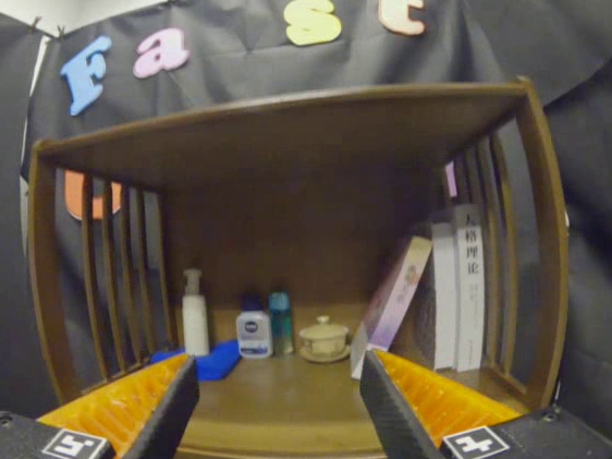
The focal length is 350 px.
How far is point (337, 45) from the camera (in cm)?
103.6
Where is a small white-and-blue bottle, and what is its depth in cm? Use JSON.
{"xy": [254, 330], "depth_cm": 57.2}
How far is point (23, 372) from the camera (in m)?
0.807
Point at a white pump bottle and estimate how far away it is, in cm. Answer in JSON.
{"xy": [195, 315], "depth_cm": 57.9}
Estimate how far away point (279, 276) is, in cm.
61.2
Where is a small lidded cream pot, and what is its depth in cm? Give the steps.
Position in the image: (325, 338)
Endpoints: (295, 339), (349, 339)
Apparent size = 349 - 295 = 54 px
Physical size ≈ 8.6 cm
Distance from the camera = focal length · physical size / apparent size = 350 · 8.6 / 54 = 55.7 cm
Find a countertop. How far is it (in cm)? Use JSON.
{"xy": [283, 413], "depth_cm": 36.1}
